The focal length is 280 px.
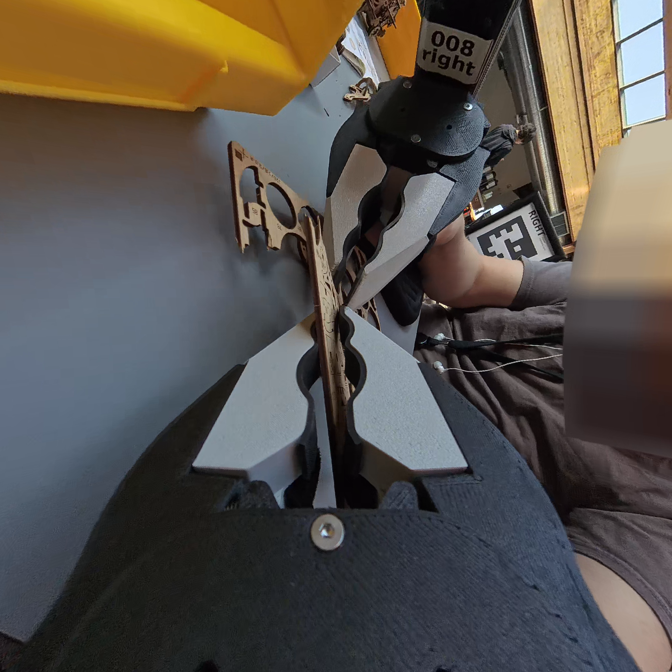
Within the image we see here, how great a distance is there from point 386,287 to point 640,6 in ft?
25.763

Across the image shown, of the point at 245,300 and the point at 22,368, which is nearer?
the point at 22,368

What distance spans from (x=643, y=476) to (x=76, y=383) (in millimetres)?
496

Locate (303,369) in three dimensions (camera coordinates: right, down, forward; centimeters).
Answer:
(-1.1, 1.1, 9.7)

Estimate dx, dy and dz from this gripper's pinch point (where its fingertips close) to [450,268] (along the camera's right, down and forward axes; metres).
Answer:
(0.162, -0.080, 0.243)

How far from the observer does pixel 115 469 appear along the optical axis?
0.082m

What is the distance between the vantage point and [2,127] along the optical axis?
0.261ft

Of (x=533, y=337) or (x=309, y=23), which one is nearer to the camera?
(x=309, y=23)

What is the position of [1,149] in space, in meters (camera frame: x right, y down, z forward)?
(-0.093, -0.052, 0.078)

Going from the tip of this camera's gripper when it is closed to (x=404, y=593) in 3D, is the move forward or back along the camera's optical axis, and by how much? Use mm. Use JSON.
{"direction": "back", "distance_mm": 110}

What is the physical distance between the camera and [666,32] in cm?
285.8

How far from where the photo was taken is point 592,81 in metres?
4.925

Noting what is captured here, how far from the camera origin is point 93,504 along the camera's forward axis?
0.076m

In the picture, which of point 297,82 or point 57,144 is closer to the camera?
point 57,144

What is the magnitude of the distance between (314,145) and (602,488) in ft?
1.563

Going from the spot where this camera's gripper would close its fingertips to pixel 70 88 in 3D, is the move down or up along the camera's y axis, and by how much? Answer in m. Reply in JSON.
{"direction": "up", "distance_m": 0.047}

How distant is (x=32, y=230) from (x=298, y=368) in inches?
3.34

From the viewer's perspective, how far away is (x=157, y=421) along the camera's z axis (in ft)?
0.307

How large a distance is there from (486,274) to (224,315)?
434 millimetres

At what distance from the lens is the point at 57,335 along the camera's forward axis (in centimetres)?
7.8

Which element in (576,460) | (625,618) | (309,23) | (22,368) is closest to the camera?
(22,368)

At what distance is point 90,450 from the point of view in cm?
7.8

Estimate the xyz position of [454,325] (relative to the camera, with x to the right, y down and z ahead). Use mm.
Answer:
(210, -18, 499)

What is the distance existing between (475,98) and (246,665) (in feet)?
0.868

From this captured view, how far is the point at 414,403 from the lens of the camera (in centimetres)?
8.0

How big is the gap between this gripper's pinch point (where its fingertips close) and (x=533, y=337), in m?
0.400

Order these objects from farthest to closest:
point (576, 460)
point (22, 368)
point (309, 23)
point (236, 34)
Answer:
point (576, 460)
point (309, 23)
point (236, 34)
point (22, 368)
